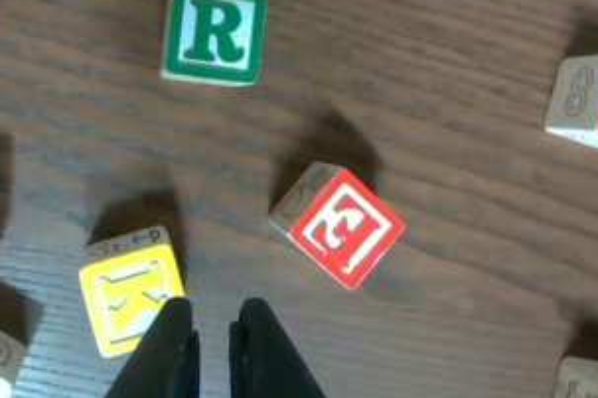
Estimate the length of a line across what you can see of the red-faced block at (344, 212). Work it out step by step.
True size ≈ 2.8 cm
Opposite edges: (310, 255), (365, 188)
Apparent size = √((365 - 310)² + (255 - 188)²) = 87 px
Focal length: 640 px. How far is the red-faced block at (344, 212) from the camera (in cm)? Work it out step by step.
Distance = focal length × true size / apparent size = 640 × 2.8 / 87 = 20.6 cm
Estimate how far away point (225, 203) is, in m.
0.235
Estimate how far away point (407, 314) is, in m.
0.244
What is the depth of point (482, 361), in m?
0.249
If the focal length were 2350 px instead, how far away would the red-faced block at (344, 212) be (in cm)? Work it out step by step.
Distance = focal length × true size / apparent size = 2350 × 2.8 / 87 = 75.6 cm
